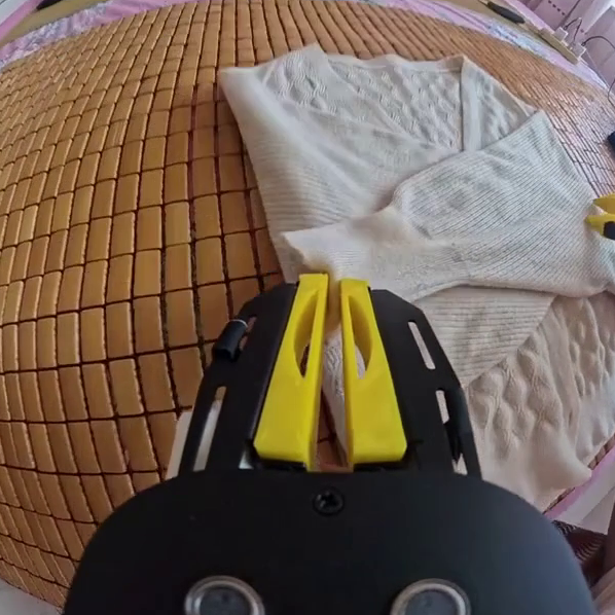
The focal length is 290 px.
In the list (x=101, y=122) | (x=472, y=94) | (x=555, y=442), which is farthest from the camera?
(x=472, y=94)

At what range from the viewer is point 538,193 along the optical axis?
25.6cm

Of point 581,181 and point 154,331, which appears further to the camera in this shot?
point 581,181

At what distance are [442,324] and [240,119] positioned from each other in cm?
25.1

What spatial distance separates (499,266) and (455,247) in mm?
47

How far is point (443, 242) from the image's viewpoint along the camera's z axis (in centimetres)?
21.6

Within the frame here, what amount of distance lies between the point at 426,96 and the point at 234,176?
0.896ft

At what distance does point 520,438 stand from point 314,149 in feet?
1.01

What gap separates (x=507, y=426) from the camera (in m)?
0.19

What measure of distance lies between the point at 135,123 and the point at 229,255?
19.5cm

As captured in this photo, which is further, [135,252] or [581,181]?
[581,181]

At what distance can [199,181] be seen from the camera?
227 millimetres

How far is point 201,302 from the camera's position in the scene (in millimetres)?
201

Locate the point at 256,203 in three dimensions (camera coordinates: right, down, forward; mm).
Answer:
(-43, -85, 227)

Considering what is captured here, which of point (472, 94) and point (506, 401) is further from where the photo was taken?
point (472, 94)

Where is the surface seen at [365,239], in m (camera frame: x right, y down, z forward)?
(0.043, -0.050, 0.206)

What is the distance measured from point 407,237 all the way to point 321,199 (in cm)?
7.5

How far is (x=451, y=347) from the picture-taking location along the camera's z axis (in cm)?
20.0

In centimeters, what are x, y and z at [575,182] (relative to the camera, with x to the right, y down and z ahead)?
(39.3, -17.5, 27.9)

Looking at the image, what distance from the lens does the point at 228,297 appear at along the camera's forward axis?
20.5 centimetres

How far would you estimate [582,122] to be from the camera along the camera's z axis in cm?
36.7

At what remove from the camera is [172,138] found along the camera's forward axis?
235mm

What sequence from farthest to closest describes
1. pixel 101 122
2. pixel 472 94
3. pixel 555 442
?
1. pixel 472 94
2. pixel 101 122
3. pixel 555 442
